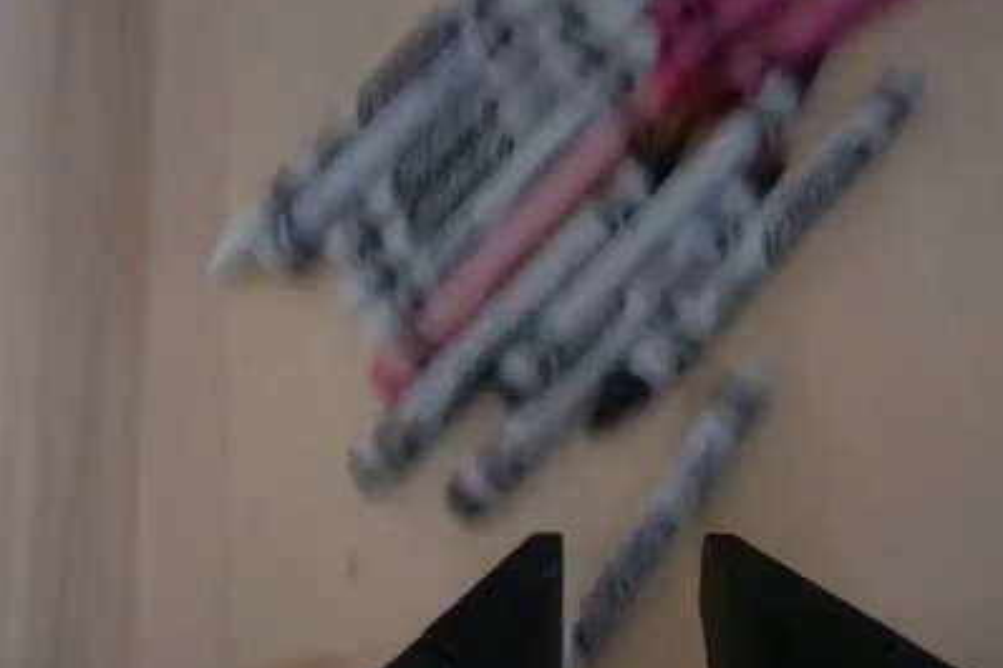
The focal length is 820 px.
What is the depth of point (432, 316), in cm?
15.8
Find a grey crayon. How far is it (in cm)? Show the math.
Location: (412, 427)
Edge pixels: (361, 483), (637, 169)
Apparent size = sqrt((637 - 361)^2 + (483 - 169)^2) = 418 px
Physical size ≈ 8.0 cm
Depth = focal length * physical size / apparent size = 820 * 8.0 / 418 = 15.7 cm
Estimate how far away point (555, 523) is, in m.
0.150
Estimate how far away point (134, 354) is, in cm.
17.3
